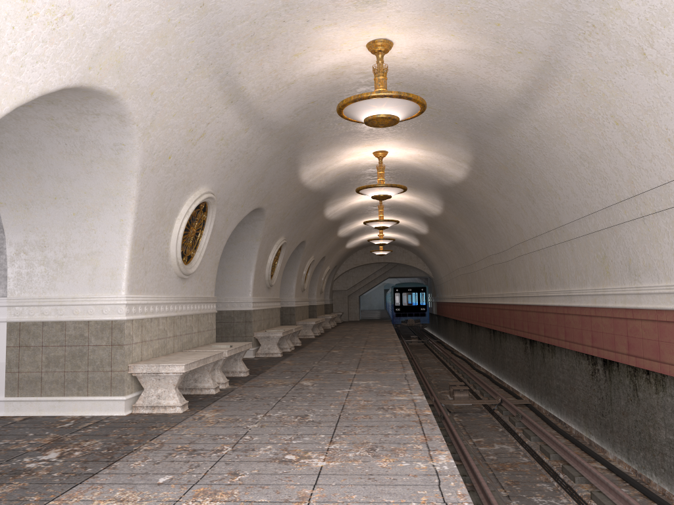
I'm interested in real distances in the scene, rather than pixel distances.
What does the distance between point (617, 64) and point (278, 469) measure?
442 cm

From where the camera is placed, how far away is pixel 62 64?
13.3 feet

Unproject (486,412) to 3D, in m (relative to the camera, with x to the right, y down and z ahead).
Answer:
(2.97, 3.18, 11.58)

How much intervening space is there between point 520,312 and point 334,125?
595 cm

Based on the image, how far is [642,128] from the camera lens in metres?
5.50

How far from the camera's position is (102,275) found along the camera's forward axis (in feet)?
20.1

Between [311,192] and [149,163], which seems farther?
[311,192]

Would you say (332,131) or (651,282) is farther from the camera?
(332,131)

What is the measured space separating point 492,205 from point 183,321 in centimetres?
680

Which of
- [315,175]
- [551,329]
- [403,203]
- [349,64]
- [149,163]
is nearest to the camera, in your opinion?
[149,163]

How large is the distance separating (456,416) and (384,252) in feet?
47.7

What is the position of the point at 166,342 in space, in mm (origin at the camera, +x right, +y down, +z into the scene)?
(-2102, 1118, 7211)

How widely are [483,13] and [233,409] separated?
15.5ft

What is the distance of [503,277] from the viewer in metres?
13.7

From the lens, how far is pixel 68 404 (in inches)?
238

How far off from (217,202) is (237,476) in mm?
5186

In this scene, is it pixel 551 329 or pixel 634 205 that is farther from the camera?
pixel 551 329

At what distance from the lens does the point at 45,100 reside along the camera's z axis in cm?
490

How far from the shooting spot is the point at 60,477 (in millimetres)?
3860

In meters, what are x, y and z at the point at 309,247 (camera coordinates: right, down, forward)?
(-0.85, -0.15, 18.09)

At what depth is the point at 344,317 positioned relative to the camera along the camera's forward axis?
32.0 m

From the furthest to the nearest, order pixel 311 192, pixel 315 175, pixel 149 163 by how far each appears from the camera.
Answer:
pixel 311 192
pixel 315 175
pixel 149 163

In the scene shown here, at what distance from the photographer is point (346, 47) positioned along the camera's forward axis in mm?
6585
